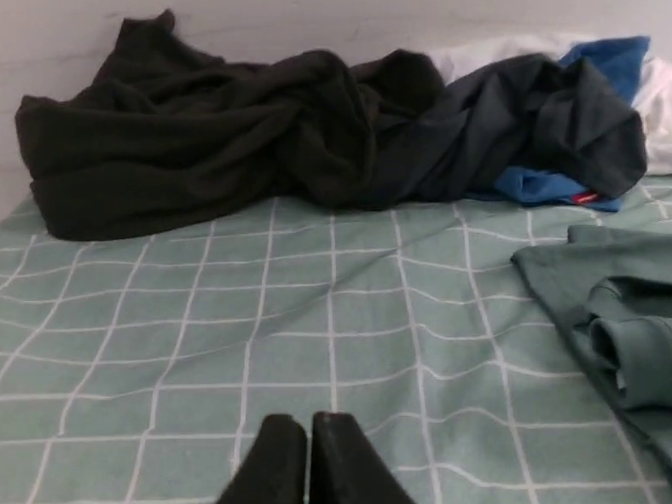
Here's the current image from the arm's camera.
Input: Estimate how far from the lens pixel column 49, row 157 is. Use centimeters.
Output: approx. 59.7 cm
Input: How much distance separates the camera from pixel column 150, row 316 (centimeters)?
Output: approx. 48.9 cm
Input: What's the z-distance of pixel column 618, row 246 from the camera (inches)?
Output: approx. 19.9 in
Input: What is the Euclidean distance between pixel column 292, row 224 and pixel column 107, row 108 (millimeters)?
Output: approx. 184 mm
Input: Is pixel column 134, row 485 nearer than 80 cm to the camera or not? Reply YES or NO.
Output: YES
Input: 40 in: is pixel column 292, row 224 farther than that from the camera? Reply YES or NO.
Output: NO
